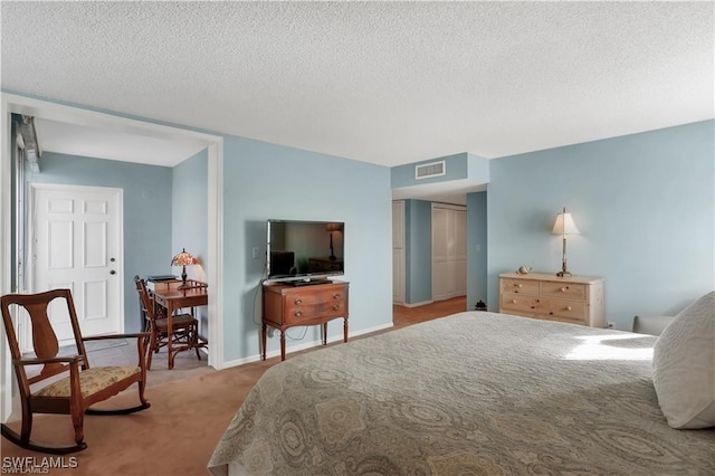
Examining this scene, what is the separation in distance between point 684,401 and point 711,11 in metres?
1.78

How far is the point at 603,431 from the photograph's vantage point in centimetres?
107

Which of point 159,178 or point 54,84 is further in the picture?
point 159,178

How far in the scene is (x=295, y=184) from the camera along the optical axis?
14.0 ft

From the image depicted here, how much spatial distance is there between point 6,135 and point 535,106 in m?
3.96

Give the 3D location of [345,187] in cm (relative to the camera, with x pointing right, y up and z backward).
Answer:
(-16, 67, -479)

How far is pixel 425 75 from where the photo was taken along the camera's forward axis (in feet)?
7.66

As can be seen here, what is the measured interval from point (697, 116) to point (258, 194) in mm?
4187

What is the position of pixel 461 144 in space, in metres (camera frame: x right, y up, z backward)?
(1.18, 1.06, -4.10)

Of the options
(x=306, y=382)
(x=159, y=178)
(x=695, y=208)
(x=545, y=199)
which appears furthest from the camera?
(x=159, y=178)

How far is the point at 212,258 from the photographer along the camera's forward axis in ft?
12.1

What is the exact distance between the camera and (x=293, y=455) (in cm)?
132

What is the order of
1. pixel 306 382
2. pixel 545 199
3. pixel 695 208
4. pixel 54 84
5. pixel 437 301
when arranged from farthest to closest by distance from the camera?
pixel 437 301, pixel 545 199, pixel 695 208, pixel 54 84, pixel 306 382

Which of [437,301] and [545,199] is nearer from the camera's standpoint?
[545,199]

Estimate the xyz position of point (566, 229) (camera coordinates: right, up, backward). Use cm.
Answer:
(227, 9, -392)

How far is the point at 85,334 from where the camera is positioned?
486 centimetres

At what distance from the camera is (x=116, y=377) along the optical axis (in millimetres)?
2432

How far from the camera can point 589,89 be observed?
102 inches

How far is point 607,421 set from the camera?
44.5 inches

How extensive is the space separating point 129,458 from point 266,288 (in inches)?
75.4

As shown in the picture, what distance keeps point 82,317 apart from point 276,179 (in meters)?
3.32

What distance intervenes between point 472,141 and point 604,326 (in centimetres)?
244

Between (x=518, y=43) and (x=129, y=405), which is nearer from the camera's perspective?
(x=518, y=43)
